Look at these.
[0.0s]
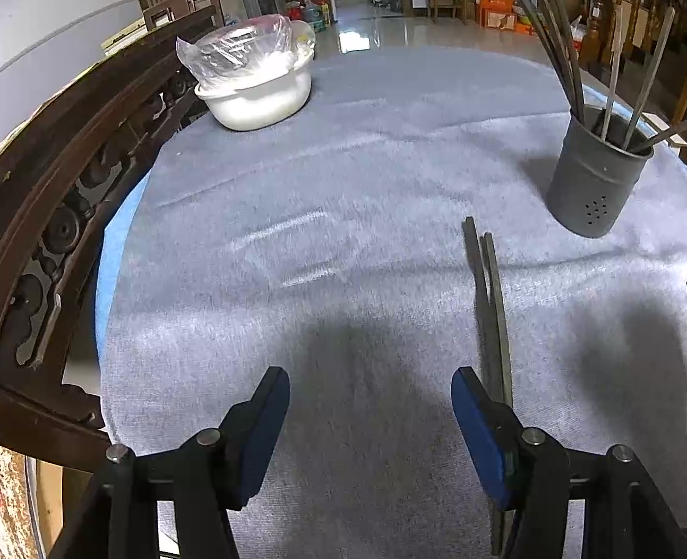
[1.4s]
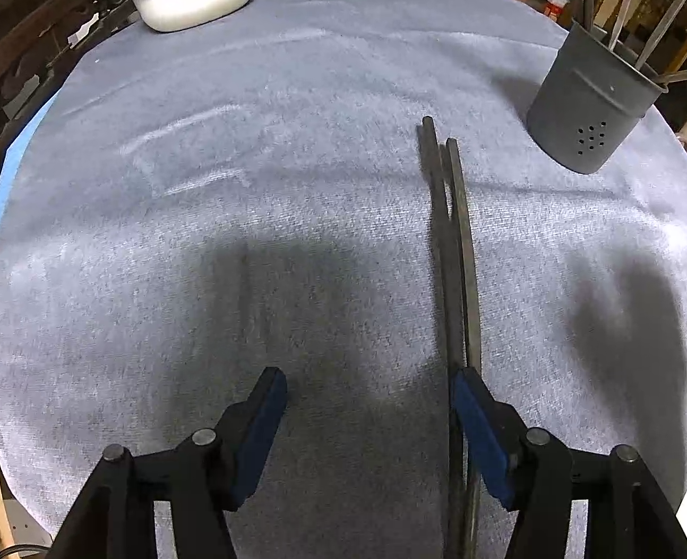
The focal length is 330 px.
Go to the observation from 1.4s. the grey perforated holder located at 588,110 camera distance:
142 mm
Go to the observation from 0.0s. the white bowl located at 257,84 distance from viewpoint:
341 mm
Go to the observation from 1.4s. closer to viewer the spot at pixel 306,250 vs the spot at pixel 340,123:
the spot at pixel 306,250
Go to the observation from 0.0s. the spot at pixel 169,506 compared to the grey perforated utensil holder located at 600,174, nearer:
the spot at pixel 169,506
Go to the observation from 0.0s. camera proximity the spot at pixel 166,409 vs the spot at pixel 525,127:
the spot at pixel 166,409
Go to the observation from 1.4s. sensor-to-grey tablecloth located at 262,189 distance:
162 mm
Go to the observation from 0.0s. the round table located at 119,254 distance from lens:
311 mm
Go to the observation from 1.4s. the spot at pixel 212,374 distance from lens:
124 mm
